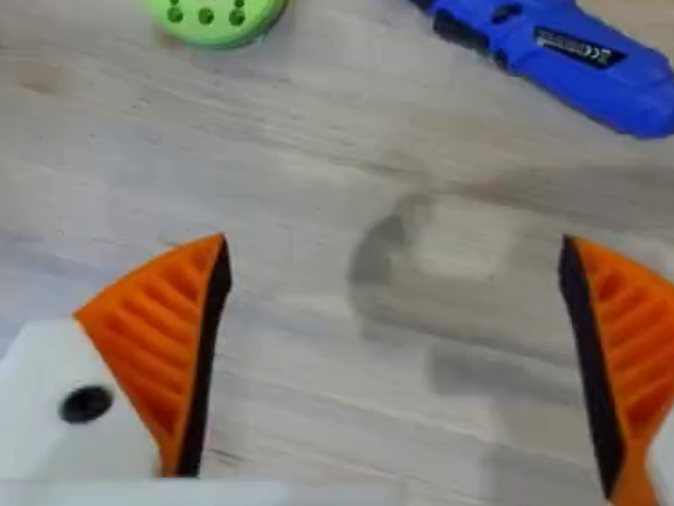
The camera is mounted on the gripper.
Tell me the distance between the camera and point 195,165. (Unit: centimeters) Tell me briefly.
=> Depth: 42.5 cm.
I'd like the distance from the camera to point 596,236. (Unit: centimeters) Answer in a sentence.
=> I'd estimate 38.8 cm.
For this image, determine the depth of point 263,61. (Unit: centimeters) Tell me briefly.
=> Looks like 41.2 cm.
